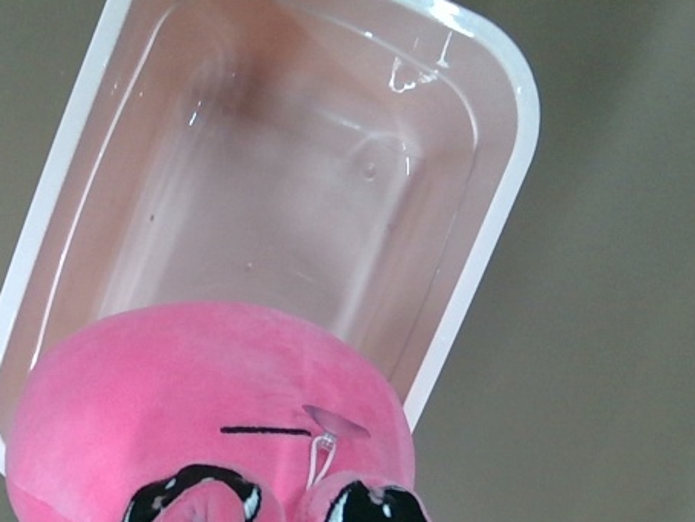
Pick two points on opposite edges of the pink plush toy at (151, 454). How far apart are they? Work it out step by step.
True size ~ 14.4 cm
Endpoints: (10, 440), (412, 480)
Size in pixels = sqrt((412 - 10)**2 + (480 - 440)**2) = 404 px
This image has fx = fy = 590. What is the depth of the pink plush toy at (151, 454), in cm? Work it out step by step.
Distance = focal length * true size / size in pixels = 590 * 14.4 / 404 = 21.0 cm
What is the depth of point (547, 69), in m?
0.44
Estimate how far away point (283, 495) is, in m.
0.18
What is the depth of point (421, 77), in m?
0.38
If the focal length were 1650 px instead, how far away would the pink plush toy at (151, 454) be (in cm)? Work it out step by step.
Distance = focal length * true size / size in pixels = 1650 * 14.4 / 404 = 58.8 cm
